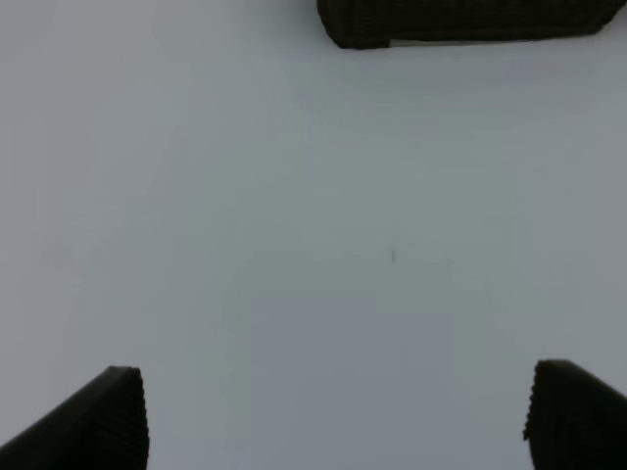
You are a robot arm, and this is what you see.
Using the camera on my hand, how far up or down is the dark basket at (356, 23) from where I point? (Unit: centimeters) Roughly is fine. up 4 centimeters
what is distance of the dark basket to the camera
(Unit: centimeters) Roughly is fine. approx. 50 centimeters
How far left/right must the TCP travel to sit in line with the dark basket? (Unit: centimeters) Roughly is fine. right 3 centimeters
